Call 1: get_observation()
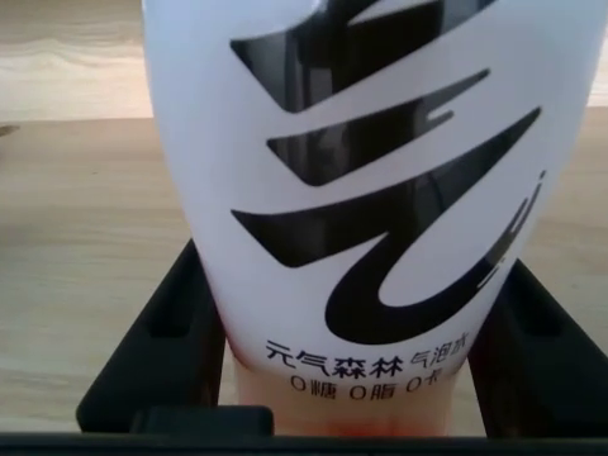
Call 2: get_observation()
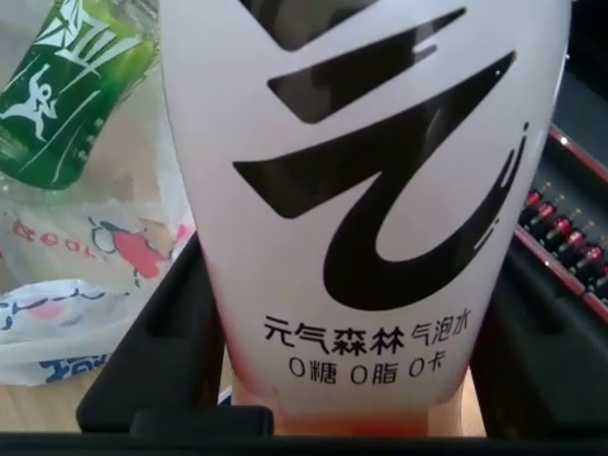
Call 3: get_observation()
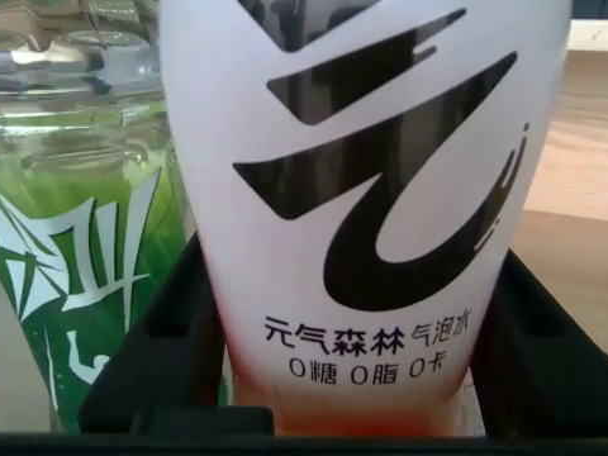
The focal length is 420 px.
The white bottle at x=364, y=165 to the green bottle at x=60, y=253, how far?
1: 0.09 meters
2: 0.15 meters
1

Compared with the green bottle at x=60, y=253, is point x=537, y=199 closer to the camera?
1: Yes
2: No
2

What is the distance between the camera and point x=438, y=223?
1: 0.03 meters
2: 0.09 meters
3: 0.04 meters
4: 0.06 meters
4

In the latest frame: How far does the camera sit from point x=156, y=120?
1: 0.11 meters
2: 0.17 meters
1

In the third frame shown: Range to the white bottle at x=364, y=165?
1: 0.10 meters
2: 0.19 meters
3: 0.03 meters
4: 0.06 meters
4

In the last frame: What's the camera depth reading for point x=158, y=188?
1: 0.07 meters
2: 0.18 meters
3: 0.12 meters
3

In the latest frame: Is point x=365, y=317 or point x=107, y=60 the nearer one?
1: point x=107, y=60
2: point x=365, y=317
2

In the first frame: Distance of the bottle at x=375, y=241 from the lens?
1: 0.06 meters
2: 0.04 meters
1

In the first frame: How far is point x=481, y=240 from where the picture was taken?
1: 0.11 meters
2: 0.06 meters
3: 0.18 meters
2

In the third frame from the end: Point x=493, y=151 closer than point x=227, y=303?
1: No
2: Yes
2

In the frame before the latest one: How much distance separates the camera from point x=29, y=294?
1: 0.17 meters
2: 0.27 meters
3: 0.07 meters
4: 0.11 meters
1

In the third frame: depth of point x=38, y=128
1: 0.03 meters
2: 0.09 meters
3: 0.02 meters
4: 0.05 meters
2

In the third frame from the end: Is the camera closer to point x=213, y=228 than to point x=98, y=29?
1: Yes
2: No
1

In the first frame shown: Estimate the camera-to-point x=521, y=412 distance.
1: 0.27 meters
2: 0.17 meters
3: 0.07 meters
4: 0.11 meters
3

